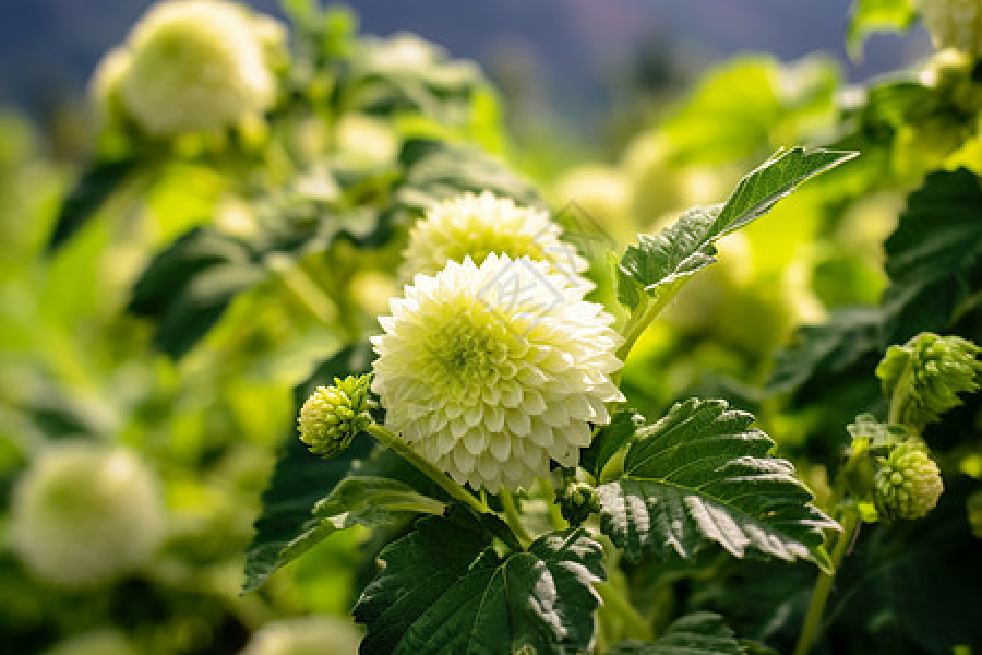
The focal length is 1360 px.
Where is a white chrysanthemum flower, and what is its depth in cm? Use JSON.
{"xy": [496, 370], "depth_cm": 39.5}
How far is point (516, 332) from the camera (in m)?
0.40
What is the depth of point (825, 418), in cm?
55.6
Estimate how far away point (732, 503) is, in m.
0.38
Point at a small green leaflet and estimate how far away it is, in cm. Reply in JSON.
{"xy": [710, 492], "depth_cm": 39.0}
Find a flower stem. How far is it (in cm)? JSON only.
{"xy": [426, 468], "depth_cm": 40.7}
